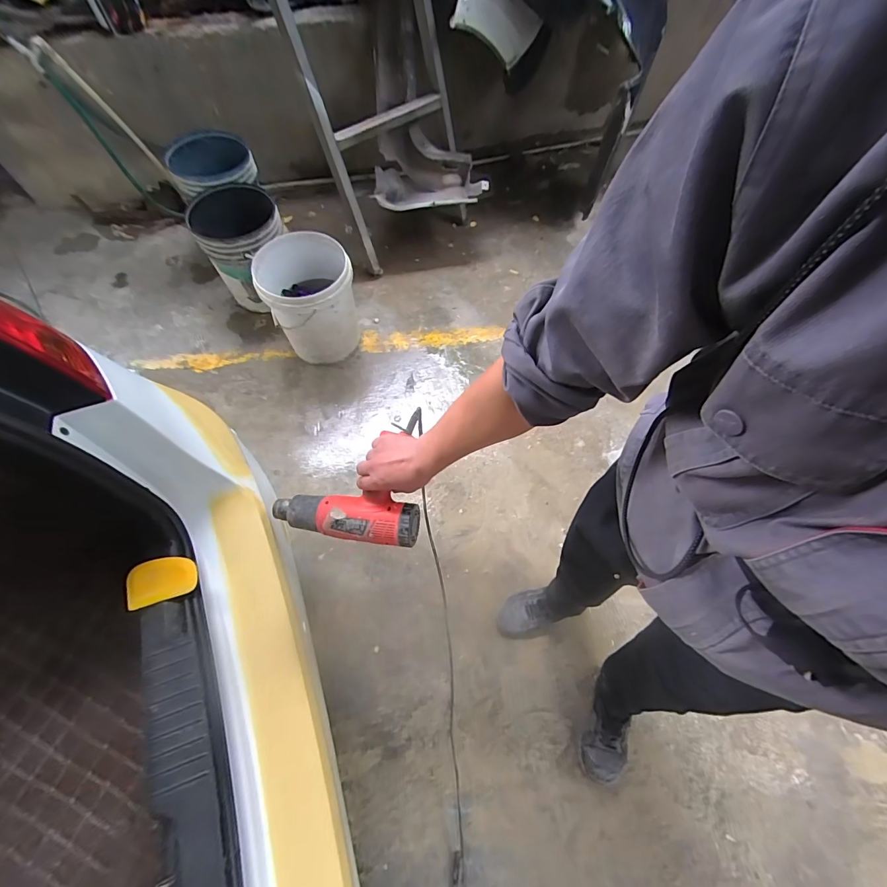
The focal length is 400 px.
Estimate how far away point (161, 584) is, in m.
0.577
